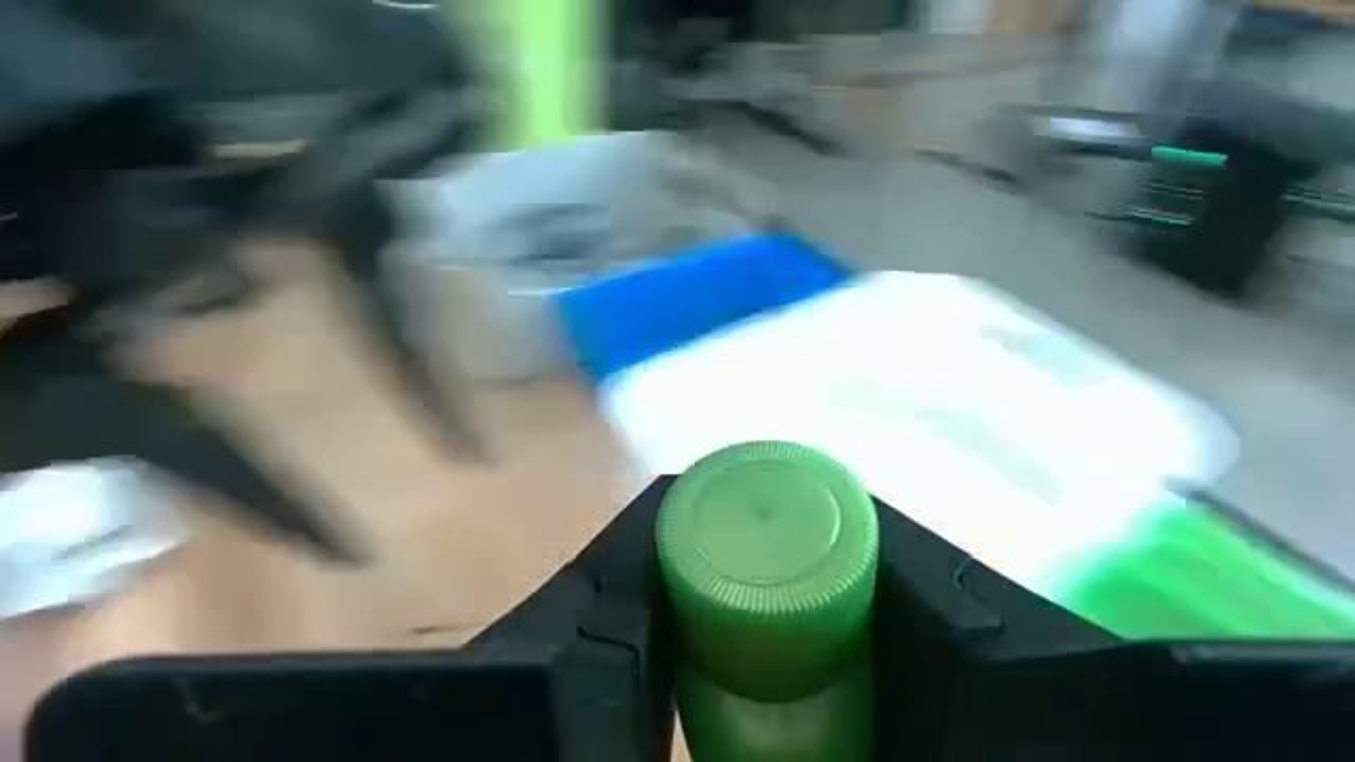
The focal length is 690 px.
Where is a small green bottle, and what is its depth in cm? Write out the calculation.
Pixel: (769, 530)
Edges: (674, 602), (871, 602)
Size in pixels = 871 - 674 = 197 px
Actual size ≈ 2.0 cm
Distance from the camera = focal length * actual size / size in pixels = 690 * 2.0 / 197 = 7.0 cm
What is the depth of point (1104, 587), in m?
0.29
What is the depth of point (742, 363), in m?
0.30
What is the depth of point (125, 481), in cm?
30.7
